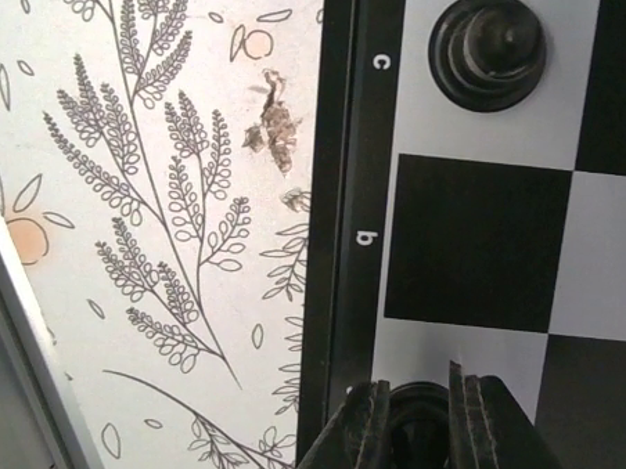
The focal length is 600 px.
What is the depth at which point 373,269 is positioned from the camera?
0.370 ft

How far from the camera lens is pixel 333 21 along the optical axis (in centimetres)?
10.3

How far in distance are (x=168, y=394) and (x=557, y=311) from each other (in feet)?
0.30

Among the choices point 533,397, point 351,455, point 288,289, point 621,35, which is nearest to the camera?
point 351,455

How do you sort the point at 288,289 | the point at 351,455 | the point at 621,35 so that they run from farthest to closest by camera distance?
the point at 288,289
the point at 621,35
the point at 351,455

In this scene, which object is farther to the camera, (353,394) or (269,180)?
(269,180)

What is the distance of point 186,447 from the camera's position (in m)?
0.15

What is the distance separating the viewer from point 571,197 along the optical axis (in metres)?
0.10

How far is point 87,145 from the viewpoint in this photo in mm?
134

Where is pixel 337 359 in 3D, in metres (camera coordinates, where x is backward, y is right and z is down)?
(-0.119, 0.005, 0.024)

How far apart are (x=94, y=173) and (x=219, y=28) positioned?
0.04 m

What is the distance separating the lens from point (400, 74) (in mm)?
103

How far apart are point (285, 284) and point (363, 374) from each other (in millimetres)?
27

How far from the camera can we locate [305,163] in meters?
0.13

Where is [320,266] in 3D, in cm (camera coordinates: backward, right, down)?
(-11.5, 0.2, 0.6)

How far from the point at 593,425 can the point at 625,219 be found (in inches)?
1.68

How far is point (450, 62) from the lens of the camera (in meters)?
0.09

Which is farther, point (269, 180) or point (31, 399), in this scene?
point (31, 399)

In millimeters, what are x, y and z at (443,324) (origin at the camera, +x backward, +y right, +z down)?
(-113, 25, 17)

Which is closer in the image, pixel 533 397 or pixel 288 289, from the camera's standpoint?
pixel 533 397

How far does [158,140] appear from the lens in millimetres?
131

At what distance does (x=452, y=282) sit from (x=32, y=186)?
0.303ft
